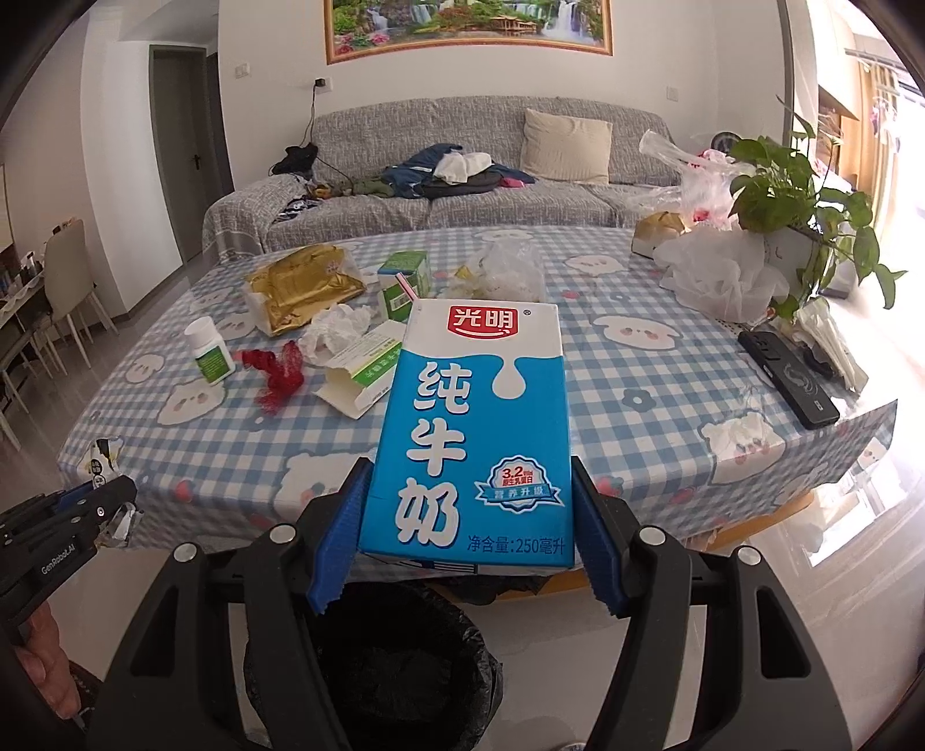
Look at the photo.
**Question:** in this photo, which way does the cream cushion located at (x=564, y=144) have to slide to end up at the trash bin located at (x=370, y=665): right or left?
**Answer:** Left.

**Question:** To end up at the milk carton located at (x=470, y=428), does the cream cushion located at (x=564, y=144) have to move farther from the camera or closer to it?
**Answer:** Closer.

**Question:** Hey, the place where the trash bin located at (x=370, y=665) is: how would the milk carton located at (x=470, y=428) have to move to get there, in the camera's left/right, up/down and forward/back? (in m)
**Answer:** Left: 0.163 m, down: 0.449 m, forward: 0.303 m.

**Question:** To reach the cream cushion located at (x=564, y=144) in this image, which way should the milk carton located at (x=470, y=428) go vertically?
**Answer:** Up.

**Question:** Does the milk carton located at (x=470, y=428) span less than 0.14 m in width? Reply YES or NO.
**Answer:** YES.

